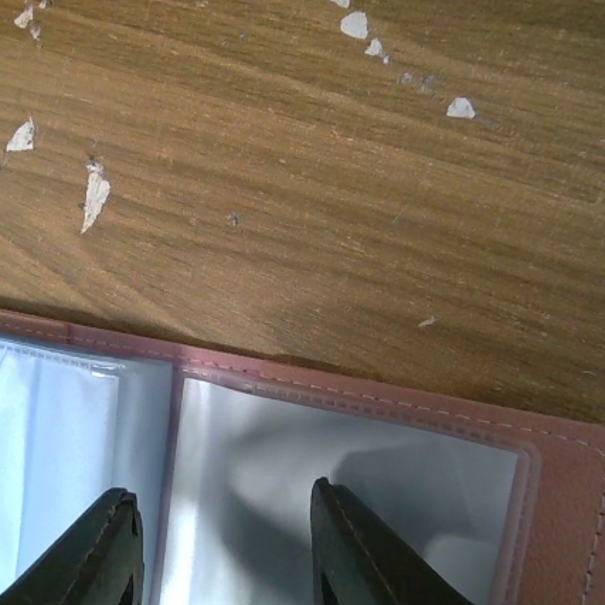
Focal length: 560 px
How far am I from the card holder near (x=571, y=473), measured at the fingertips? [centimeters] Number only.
5
